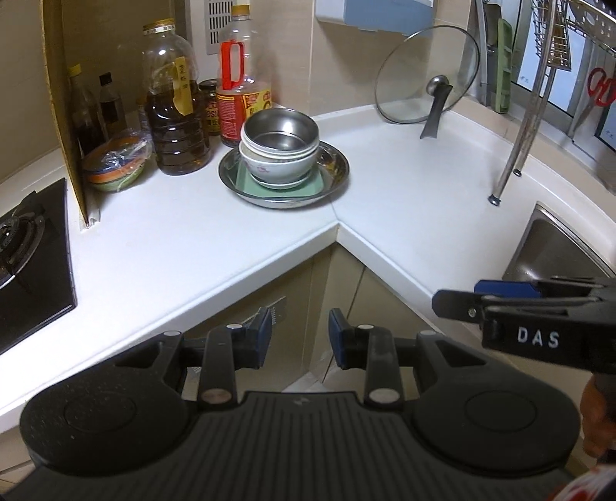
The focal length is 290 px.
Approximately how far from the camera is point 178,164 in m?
0.475

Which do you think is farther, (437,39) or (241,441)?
(437,39)

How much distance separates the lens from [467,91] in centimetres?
69.0

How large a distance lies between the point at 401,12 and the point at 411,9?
40 mm

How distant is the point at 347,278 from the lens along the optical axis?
50.5cm

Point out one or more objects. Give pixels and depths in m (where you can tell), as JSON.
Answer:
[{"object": "green square plate", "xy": [246, 180]}, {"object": "steel bowl", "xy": [280, 129], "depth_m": 0.440}, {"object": "counter", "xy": [193, 239], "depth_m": 0.382}, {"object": "steel dish", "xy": [339, 170], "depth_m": 0.465}]

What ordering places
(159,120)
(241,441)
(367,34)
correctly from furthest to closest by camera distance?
(367,34)
(159,120)
(241,441)

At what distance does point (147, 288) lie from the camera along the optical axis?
32.4 cm

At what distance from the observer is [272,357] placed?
642 mm

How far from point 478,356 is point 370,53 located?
657mm

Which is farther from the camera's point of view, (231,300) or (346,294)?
(346,294)

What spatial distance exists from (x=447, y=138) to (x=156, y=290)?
0.767 metres

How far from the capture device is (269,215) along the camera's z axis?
420 mm

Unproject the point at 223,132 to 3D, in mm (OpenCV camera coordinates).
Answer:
(-161, -232, 548)

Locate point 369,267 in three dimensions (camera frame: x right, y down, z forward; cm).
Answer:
(9.9, 3.4, 40.2)

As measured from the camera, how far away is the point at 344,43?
1.532ft

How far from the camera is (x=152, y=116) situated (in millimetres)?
406

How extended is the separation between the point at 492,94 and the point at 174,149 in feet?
2.697
